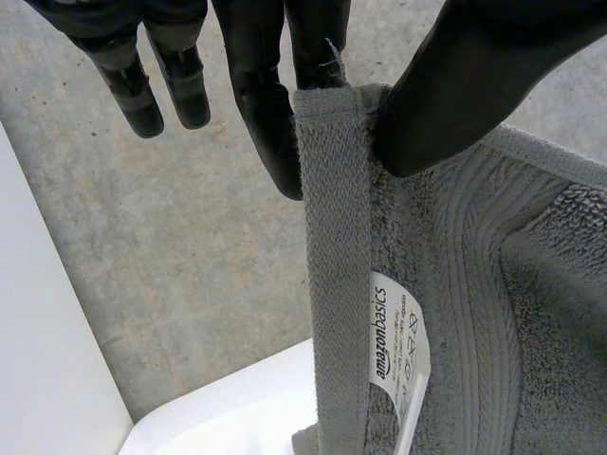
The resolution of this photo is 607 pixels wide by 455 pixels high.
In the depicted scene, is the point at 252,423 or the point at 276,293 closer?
the point at 252,423

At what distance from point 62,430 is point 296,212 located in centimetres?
45.4

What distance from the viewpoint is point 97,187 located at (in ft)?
2.027

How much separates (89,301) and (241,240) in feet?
0.890

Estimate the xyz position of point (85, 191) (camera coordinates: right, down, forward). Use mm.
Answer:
(-364, -66, 615)

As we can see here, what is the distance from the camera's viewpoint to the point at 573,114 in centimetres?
76.4

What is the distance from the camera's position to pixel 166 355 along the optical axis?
63.9 cm

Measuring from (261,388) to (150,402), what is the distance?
0.756 feet

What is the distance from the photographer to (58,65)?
60.5cm

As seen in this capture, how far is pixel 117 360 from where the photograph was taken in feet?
2.052

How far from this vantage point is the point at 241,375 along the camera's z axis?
2.043 ft

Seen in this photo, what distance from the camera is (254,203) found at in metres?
0.660

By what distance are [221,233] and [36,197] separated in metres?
0.303

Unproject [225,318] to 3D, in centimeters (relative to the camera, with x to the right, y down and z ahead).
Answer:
(-13.9, 15.5, 65.4)

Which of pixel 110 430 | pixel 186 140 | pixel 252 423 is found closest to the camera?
pixel 252 423

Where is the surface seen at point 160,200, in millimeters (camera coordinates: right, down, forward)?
(-245, -52, 635)

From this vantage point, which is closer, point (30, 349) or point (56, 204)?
point (30, 349)

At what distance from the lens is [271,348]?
0.666 m

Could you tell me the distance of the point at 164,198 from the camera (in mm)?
636

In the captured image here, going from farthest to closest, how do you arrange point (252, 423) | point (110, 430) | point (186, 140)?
point (186, 140)
point (110, 430)
point (252, 423)

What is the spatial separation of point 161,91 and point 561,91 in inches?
30.84

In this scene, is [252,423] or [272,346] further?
[272,346]

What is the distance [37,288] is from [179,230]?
0.713ft
